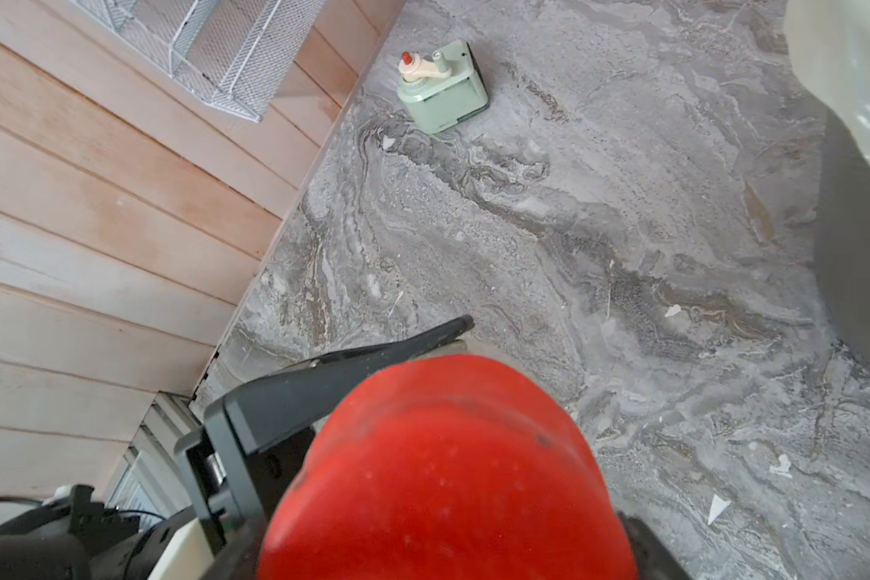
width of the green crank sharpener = 0.09 m
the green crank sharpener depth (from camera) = 0.52 m
